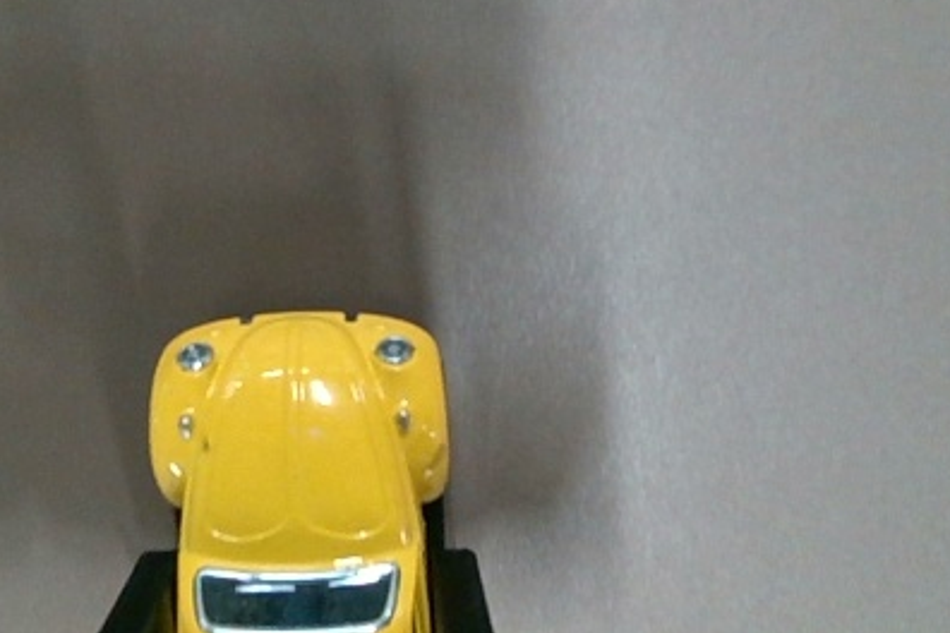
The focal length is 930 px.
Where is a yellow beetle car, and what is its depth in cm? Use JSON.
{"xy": [298, 420], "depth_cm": 12.7}
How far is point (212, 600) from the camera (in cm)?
11.9
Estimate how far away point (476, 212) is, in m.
0.15
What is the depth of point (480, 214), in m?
0.15
